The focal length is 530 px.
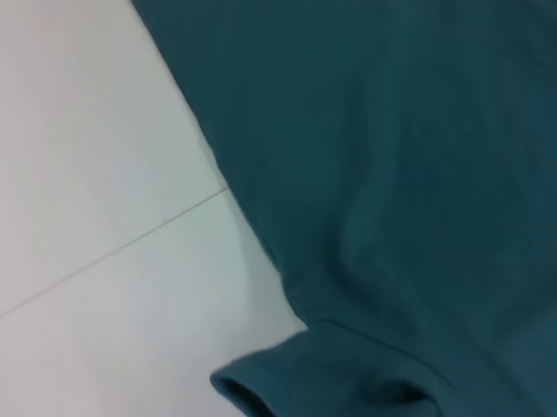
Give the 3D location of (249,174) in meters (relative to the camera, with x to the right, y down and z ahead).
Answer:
(-0.016, -0.026, 0.369)

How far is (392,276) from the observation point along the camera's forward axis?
316 millimetres

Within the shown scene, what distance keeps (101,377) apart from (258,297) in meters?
0.114

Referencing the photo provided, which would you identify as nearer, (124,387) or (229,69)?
(124,387)

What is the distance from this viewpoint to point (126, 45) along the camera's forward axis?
44.8 centimetres

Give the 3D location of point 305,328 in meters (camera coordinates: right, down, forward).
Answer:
(0.020, 0.072, 0.324)

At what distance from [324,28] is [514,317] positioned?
242 mm

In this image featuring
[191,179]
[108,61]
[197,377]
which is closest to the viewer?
[197,377]

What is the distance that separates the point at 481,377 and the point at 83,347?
0.817 feet

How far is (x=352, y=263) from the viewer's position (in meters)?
0.323

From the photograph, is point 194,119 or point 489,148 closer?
point 489,148

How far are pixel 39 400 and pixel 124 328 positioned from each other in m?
0.072

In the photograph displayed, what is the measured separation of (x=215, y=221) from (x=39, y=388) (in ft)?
0.523

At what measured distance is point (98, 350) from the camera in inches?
13.92

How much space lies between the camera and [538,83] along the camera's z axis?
1.124 ft

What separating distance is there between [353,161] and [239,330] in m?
0.133

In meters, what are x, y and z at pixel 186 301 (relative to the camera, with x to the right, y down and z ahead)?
(-0.057, 0.060, 0.350)

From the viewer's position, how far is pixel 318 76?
38.5 centimetres

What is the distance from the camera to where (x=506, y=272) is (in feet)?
1.010

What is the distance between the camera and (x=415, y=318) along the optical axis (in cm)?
30.1

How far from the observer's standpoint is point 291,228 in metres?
0.346

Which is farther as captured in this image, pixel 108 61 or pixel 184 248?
pixel 108 61

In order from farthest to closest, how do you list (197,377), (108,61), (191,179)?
(108,61) → (191,179) → (197,377)
